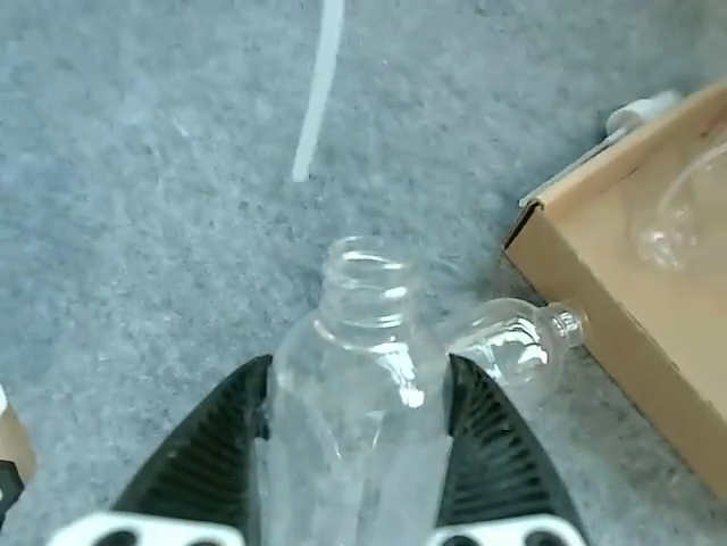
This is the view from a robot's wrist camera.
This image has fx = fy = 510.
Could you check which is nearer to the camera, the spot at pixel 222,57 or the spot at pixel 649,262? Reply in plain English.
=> The spot at pixel 649,262.
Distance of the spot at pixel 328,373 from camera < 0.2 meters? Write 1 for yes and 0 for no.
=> 1
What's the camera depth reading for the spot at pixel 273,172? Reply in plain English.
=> About 0.255 meters from the camera.
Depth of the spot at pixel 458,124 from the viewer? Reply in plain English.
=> I'd say 0.275 meters.
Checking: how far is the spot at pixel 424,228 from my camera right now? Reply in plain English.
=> Looks like 0.249 meters.
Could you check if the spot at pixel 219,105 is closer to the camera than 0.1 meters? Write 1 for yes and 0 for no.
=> 0
